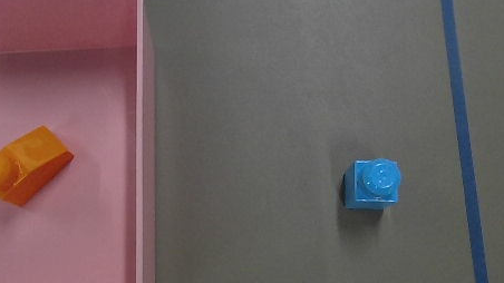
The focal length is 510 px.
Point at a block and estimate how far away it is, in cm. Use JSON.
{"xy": [17, 171], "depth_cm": 39.4}
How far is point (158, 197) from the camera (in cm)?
42.6
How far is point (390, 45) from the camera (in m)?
0.438
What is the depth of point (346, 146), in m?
0.424
